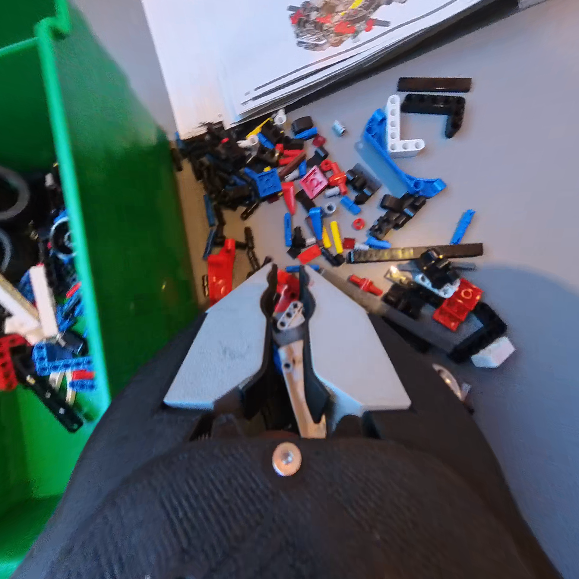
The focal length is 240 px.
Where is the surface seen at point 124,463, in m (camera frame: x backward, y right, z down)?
(-0.052, -0.036, 0.037)

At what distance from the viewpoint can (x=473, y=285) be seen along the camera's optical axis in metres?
0.162

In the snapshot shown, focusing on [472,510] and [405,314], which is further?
[405,314]

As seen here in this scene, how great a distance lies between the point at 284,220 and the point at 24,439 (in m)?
0.279

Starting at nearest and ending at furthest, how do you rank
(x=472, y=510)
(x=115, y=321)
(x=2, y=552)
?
(x=472, y=510) < (x=115, y=321) < (x=2, y=552)

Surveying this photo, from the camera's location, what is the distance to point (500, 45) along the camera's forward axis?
0.166m

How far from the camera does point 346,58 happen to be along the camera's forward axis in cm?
16.1

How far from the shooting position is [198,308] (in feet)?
0.619

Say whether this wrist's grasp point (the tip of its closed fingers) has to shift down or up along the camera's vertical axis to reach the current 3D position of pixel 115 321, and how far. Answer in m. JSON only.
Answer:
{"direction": "down", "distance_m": 0.028}

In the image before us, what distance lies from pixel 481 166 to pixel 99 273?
23.1 cm

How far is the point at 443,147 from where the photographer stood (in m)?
0.170

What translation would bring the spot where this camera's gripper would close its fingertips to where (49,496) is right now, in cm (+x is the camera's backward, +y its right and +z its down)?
(-4.5, -19.5, 18.4)

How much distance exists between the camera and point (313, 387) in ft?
0.234

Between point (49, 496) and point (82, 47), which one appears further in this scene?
point (49, 496)

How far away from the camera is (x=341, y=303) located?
0.327 ft

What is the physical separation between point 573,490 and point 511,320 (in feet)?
0.373

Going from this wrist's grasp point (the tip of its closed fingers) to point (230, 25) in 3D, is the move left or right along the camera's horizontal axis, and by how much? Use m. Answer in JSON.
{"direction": "left", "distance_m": 0.044}

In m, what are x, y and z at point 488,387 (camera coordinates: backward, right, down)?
(-0.164, 0.134, 0.066)

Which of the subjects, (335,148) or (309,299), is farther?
(335,148)

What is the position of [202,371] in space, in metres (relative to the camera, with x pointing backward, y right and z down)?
(-0.072, -0.026, 0.024)

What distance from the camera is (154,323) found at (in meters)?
0.125

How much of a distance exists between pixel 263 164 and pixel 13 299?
0.211 m

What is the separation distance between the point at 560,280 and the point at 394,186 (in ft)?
0.406

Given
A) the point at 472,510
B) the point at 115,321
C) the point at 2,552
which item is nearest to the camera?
the point at 472,510

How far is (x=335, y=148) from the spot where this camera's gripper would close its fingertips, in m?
0.099

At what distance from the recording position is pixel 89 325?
8.6cm

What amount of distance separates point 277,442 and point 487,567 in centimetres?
3.8
